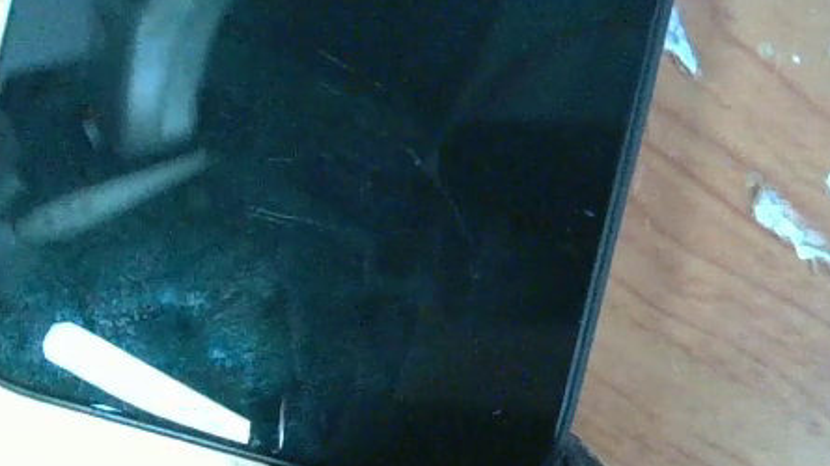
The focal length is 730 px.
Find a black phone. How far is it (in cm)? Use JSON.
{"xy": [334, 34], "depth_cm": 8.4}
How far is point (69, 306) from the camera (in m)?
0.09
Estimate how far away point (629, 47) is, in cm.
8.2
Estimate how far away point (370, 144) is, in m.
0.08
